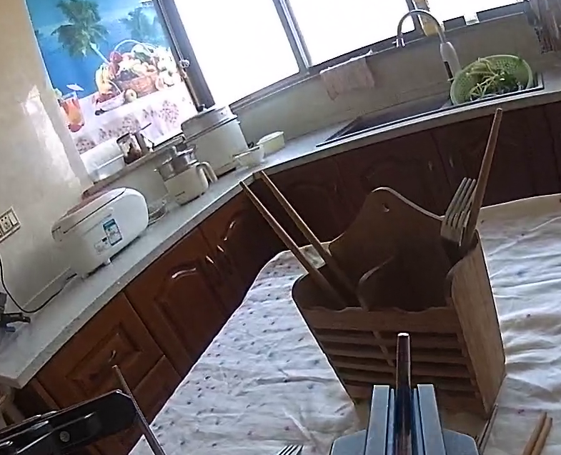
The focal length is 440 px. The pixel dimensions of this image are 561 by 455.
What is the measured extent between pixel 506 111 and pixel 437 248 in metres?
1.024

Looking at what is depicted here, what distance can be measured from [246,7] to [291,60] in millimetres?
411

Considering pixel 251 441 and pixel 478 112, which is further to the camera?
pixel 478 112

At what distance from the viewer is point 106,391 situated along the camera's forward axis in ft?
3.495

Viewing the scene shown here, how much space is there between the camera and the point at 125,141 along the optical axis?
194.7 cm

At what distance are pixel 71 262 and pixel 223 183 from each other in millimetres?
679

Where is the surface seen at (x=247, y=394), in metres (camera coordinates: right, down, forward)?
(-0.045, 0.193, 0.493)

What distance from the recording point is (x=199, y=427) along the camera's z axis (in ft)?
1.562

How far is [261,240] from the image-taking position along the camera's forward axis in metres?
1.685

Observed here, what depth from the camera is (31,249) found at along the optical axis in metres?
1.491

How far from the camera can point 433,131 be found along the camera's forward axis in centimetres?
127.4

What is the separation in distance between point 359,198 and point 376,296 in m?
1.218

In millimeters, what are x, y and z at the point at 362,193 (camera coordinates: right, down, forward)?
(281, -117, 1503)

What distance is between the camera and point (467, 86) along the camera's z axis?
1.425 metres

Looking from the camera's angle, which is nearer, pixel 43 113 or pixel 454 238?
pixel 454 238

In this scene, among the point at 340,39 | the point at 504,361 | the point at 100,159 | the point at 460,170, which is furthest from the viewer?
the point at 340,39

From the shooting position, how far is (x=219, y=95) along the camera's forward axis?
2.534m

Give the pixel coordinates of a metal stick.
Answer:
[403, 366]
